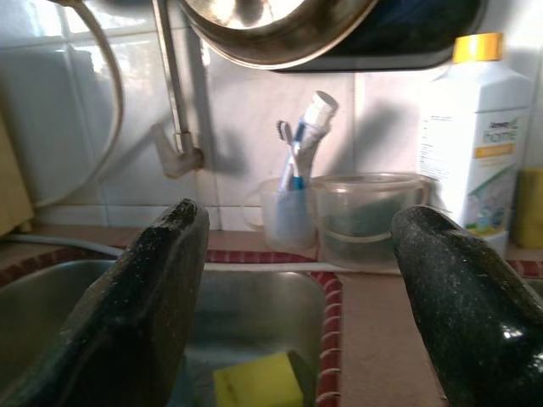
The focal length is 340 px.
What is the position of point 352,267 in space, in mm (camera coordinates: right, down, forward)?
(83, 73, 356)

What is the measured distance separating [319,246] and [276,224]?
6.0cm

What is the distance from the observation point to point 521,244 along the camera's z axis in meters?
0.390

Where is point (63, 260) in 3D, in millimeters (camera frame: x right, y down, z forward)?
(-284, 86, 461)

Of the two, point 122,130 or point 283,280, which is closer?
point 283,280

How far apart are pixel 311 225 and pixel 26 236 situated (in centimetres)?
42.1

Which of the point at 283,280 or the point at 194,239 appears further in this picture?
the point at 283,280

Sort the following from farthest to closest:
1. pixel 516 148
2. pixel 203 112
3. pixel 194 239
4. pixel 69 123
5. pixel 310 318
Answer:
1. pixel 69 123
2. pixel 203 112
3. pixel 310 318
4. pixel 516 148
5. pixel 194 239

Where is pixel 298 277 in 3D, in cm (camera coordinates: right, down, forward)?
(2.9, 9.0, 38.7)

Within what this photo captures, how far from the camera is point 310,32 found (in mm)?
340

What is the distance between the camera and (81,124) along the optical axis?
0.499m

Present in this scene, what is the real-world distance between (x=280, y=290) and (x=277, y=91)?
245 mm

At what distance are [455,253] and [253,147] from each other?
400mm

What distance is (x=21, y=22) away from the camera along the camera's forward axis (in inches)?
18.70

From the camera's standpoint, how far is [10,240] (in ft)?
1.656

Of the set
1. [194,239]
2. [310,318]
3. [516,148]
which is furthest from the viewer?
[310,318]

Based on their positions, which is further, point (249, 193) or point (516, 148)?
point (249, 193)

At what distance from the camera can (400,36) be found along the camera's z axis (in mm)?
343

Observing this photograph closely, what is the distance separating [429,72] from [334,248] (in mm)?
228

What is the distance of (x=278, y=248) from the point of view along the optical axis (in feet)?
1.388

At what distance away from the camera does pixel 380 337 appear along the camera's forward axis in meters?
0.271

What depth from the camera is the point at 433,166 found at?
345 millimetres

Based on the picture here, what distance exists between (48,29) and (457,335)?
0.591m
